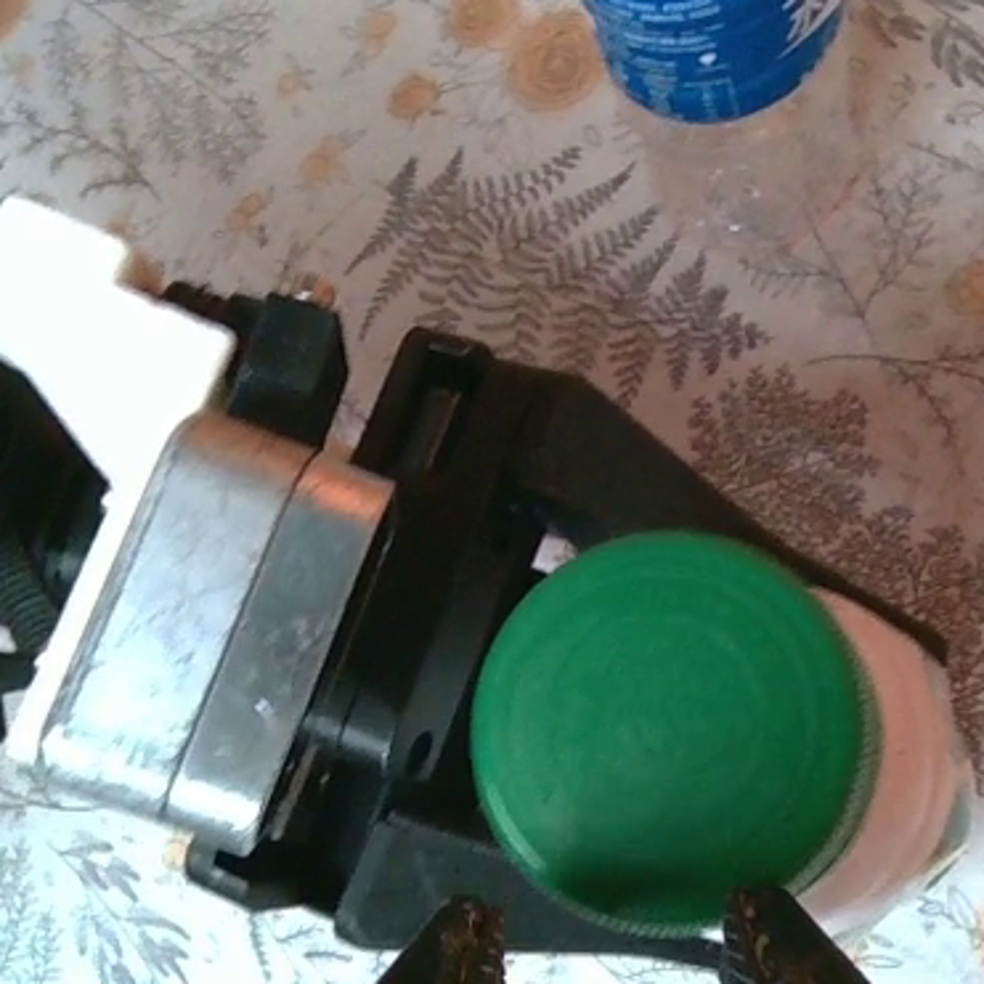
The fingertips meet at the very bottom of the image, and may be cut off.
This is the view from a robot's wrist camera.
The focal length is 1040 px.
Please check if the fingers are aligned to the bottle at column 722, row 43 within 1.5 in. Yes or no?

no

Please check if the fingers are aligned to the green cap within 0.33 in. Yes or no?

no

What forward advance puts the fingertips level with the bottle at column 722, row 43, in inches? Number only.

7.5

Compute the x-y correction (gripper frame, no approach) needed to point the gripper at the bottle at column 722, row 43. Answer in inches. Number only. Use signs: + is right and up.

1.0, 3.1

